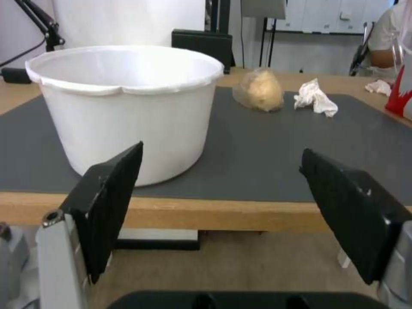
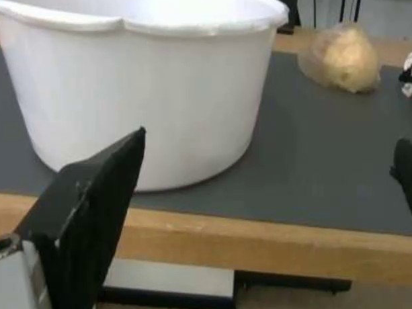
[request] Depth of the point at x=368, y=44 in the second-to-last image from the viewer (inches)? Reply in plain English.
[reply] Roughly 74.5 inches.
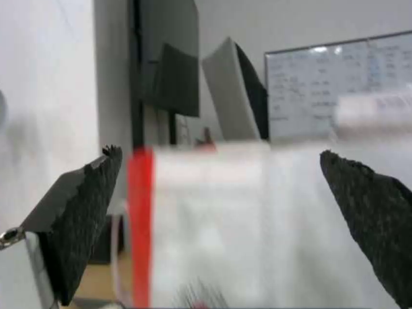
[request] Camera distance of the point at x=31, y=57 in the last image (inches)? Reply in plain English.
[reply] Roughly 34.8 inches from the viewpoint.
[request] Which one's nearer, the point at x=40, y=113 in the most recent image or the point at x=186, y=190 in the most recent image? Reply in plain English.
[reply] The point at x=186, y=190 in the most recent image is the nearer one.
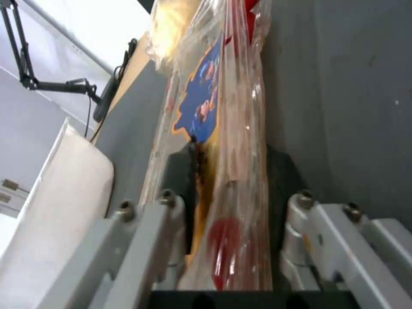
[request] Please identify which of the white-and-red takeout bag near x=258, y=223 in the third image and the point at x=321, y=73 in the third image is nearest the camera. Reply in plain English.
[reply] The white-and-red takeout bag near x=258, y=223 in the third image is closer to the camera.
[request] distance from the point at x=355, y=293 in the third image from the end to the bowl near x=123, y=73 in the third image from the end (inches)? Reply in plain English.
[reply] That's roughly 51.0 inches.
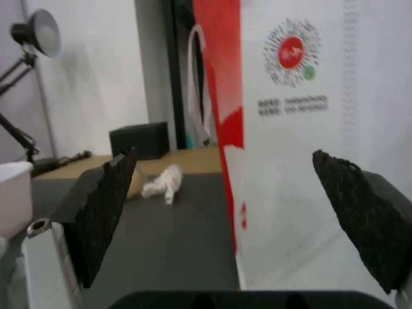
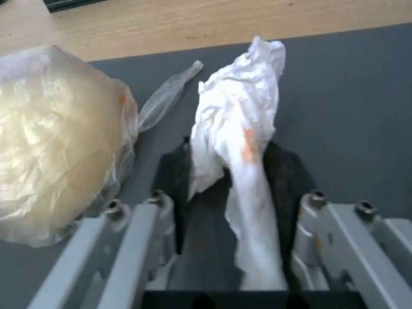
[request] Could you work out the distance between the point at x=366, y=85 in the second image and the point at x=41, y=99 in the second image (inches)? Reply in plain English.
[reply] My estimate is 14.7 inches.
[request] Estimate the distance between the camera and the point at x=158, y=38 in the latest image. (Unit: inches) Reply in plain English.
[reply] The point at x=158, y=38 in the latest image sits about 8.7 inches away.
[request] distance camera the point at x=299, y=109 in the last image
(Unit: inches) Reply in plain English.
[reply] Around 5.6 inches.
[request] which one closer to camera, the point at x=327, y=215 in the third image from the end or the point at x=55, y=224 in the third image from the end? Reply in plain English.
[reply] Should be the point at x=327, y=215 in the third image from the end.
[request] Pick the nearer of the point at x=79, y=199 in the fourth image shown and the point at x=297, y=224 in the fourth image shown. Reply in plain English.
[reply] That would be the point at x=297, y=224 in the fourth image shown.
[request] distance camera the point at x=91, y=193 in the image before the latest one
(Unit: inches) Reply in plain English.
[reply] The camera is 3.1 inches from the point at x=91, y=193 in the image before the latest one.
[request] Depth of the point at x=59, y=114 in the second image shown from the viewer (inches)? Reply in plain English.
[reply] Maybe 8.4 inches.
